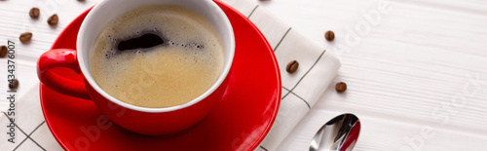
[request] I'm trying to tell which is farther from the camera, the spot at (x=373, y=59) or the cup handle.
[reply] spot at (x=373, y=59)
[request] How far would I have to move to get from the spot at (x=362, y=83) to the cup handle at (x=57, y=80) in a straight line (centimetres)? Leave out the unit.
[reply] 22.5
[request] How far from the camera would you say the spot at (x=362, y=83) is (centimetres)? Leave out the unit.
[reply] 57.1
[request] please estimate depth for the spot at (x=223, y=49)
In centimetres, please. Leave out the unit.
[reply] 47.1
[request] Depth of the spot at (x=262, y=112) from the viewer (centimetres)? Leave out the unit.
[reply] 48.8
